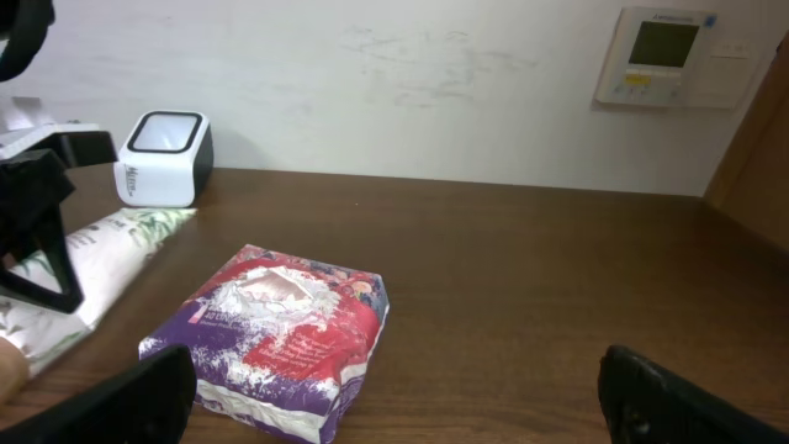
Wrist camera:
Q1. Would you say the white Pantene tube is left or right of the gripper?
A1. The white Pantene tube? left.

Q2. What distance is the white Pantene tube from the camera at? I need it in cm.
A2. It's 30.3 centimetres away.

